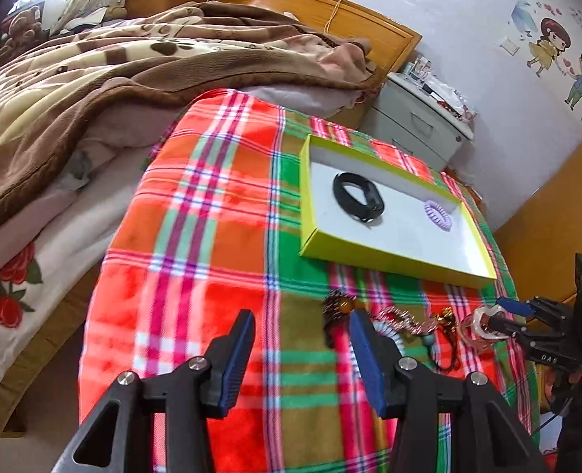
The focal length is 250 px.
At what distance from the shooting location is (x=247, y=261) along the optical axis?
0.18 m

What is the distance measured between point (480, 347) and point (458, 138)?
0.85 metres

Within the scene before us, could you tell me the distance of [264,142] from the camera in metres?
0.28

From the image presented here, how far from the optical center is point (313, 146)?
286mm

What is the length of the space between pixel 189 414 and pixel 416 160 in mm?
501

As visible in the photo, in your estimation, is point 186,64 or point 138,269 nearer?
point 138,269

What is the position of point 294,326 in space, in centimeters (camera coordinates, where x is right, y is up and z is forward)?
(0.2, -6.2, 16.7)

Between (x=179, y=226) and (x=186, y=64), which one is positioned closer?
(x=179, y=226)

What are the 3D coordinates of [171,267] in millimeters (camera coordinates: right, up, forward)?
(-83, -20, 160)

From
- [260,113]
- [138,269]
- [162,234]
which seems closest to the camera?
[138,269]

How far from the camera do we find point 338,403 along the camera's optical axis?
143 millimetres

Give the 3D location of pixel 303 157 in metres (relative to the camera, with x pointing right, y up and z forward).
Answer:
(0.013, 0.084, 0.257)

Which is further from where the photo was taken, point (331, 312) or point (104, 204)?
point (104, 204)

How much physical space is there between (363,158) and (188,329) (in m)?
0.27

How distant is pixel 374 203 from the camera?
0.863ft

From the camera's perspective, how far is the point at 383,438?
13.2cm

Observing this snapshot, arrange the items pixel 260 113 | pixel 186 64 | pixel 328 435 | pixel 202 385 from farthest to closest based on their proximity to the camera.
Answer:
pixel 186 64, pixel 260 113, pixel 328 435, pixel 202 385

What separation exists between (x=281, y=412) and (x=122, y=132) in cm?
40.6

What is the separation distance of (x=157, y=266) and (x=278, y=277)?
0.291 ft

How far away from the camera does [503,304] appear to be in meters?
0.23

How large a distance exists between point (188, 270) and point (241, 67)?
46.5 centimetres

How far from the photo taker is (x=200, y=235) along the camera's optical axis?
183 millimetres

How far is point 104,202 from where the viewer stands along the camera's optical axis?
0.953 ft
